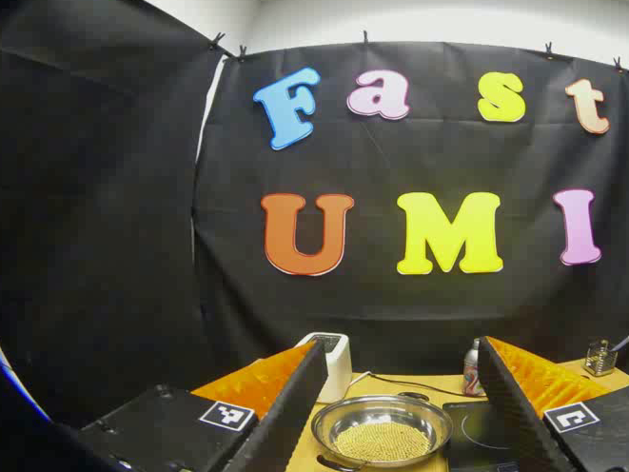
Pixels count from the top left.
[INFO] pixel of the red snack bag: Red snack bag not found.
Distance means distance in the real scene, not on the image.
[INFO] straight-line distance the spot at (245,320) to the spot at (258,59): 1.206m.
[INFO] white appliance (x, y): (334,359)
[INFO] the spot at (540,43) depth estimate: 0.850m.
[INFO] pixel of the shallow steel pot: (382,430)
